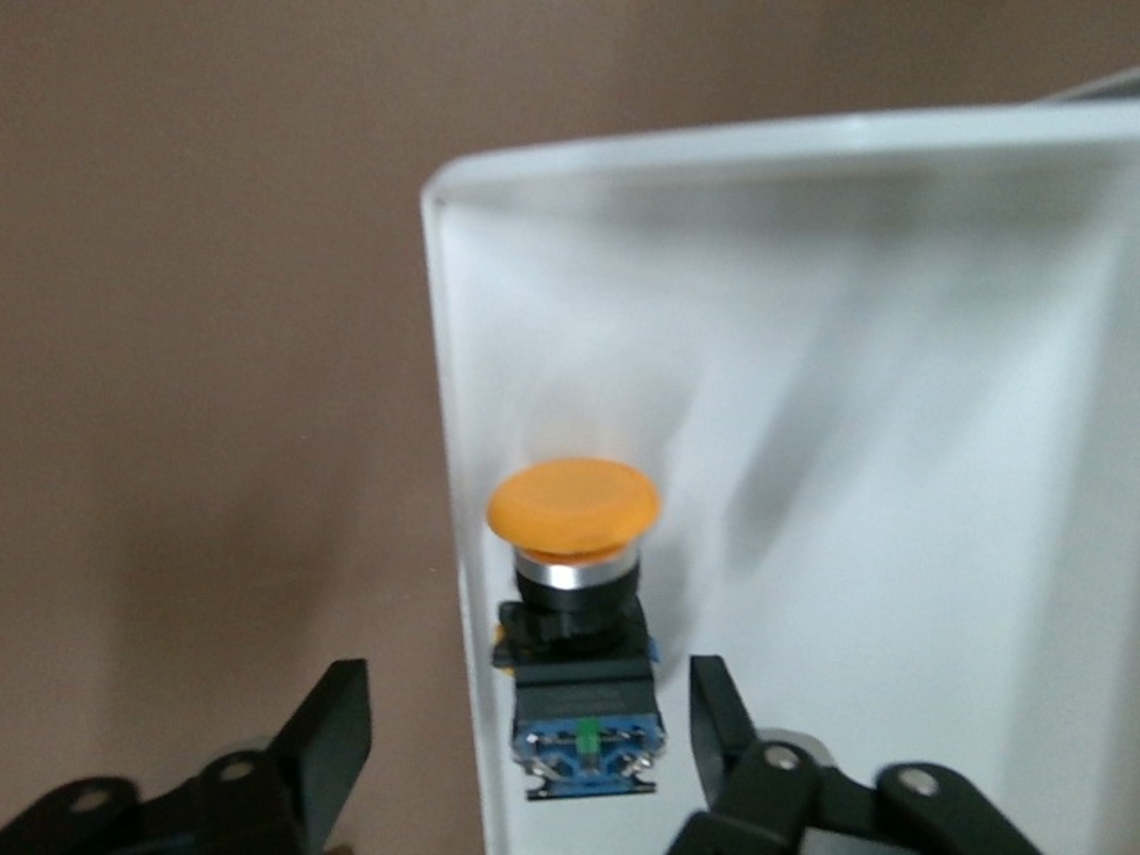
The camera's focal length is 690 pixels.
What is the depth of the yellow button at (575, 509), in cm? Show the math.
Actual size: about 4.1 cm
Endpoints: (487, 509), (658, 509)
Apparent size = 658 - 487 = 171 px
Depth = focal length * actual size / apparent size = 690 * 4.1 / 171 = 16.5 cm
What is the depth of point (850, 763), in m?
0.226
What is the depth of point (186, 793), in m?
0.111
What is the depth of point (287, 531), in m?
0.409
